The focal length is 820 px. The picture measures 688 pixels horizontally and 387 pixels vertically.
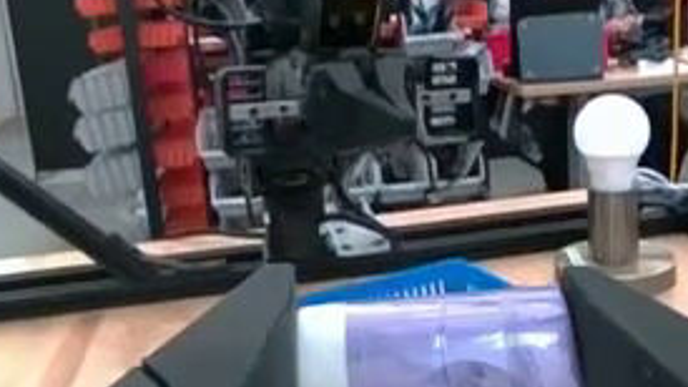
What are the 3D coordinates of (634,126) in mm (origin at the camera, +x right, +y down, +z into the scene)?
(228, -53, 636)

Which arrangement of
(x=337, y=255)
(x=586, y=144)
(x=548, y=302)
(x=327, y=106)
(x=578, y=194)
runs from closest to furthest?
(x=548, y=302)
(x=327, y=106)
(x=586, y=144)
(x=337, y=255)
(x=578, y=194)

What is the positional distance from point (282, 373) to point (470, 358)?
2.1cm

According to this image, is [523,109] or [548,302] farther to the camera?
[523,109]

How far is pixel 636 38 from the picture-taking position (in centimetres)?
244.9

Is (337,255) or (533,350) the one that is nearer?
(533,350)

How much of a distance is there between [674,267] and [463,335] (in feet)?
1.999

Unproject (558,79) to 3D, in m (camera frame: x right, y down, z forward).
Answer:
(0.584, -0.312, 2.205)

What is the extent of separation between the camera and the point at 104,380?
58.0 cm

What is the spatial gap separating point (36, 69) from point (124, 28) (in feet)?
4.211

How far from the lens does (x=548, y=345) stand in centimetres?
9.3

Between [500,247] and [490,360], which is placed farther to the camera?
[500,247]

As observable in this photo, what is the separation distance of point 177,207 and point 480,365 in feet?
8.662

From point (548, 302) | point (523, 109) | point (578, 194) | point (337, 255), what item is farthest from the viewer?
point (523, 109)

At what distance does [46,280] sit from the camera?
745 mm

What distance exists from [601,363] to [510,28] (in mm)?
2193

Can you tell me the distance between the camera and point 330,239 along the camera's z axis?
0.754 meters

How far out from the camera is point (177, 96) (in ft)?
8.516

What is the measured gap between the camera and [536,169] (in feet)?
8.649

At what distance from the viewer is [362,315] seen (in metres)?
0.096

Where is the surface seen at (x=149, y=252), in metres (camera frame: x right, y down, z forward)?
(-0.188, 0.057, 0.797)

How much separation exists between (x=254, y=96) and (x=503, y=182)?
2.164 meters

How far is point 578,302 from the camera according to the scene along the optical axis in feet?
0.313
